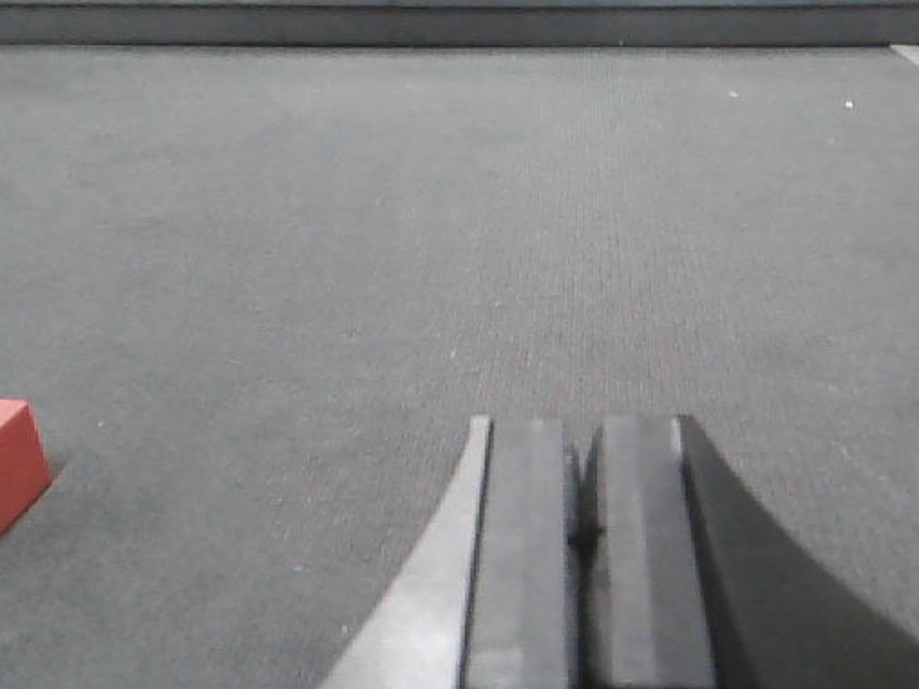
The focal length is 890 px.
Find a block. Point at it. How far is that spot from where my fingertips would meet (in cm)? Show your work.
Where the fingertips would meet: at (573, 458), depth ≈ 12.0 cm
Block: at (20, 463), depth ≈ 31.0 cm
Forward = object depth − fingertip depth = 31.0 − 12.0 = 19.0 cm
Right of the fingertips ≈ -19.0 cm
Down from the fingertips ≈ 4.9 cm
Distance = √(forward² + right² + down²) = √(19.0² + (-19.0)² + 4.9²) = 27.3 cm
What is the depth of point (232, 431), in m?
0.35
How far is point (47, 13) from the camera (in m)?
0.94
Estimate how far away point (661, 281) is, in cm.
46.1
